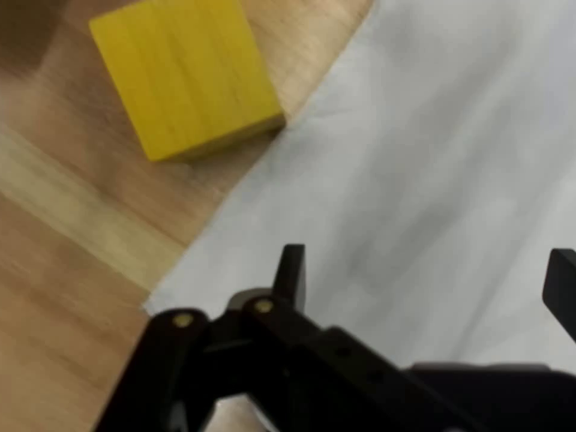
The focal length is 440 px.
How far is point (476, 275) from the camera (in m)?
0.215
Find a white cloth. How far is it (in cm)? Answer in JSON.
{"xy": [508, 132], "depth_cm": 21.0}
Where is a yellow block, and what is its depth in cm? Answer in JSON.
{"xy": [177, 47], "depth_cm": 14.9}
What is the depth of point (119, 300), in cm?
20.7
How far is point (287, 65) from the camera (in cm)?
20.2
